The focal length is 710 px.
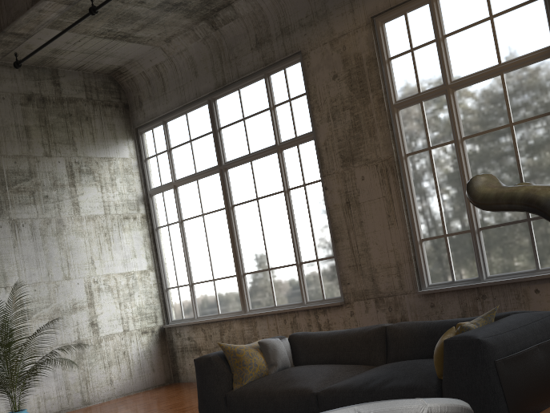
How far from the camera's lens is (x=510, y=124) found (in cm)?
774

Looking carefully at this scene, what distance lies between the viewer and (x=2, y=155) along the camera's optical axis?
408 inches

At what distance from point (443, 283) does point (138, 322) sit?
5328 mm

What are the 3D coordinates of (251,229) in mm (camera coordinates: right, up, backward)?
(-342, -344, -10442)

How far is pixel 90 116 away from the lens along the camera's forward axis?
11.6 m

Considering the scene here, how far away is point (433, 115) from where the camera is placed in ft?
27.5

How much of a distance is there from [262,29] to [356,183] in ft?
8.75

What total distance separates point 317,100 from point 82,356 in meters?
5.17

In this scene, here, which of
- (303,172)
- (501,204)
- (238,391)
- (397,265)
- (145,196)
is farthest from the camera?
(145,196)

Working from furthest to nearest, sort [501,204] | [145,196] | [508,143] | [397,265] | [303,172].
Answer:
1. [145,196]
2. [303,172]
3. [397,265]
4. [508,143]
5. [501,204]

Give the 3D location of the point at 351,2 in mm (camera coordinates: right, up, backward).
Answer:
(952, 2516, -9013)

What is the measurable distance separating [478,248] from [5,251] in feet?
21.3

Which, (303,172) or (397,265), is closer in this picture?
(397,265)

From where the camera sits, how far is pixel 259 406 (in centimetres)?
564

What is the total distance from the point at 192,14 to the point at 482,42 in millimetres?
4188

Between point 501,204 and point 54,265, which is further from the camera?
point 54,265

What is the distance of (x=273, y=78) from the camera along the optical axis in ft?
33.0

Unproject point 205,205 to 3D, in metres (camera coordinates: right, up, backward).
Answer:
(-1.09, 0.01, -11.11)

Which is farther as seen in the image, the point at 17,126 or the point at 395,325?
the point at 17,126

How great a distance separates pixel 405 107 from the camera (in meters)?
8.62

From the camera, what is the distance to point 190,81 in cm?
1112

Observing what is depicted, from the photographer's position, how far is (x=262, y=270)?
10.3 meters

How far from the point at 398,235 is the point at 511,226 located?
1.41 m
